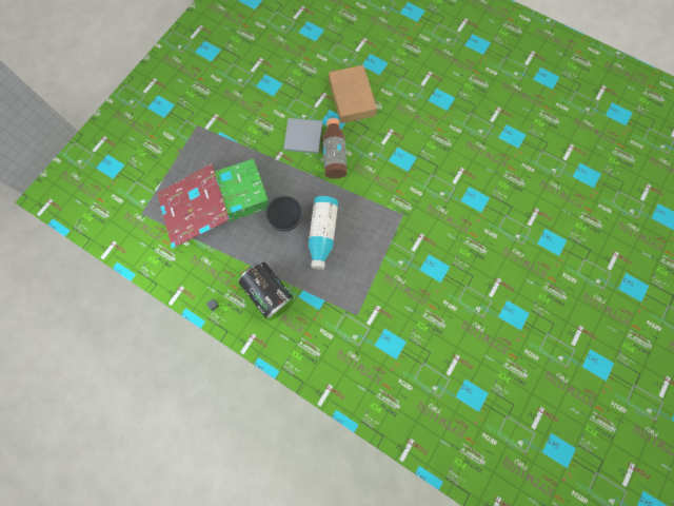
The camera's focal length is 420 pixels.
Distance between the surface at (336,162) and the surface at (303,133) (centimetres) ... 14
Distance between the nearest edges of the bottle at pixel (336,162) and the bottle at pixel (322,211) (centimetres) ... 7
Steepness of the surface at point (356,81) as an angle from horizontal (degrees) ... 0
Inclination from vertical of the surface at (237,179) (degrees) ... 90
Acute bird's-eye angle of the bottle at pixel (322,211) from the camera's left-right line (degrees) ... 83
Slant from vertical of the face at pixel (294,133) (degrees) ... 90
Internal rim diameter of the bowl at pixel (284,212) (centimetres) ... 8
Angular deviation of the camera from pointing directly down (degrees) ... 15
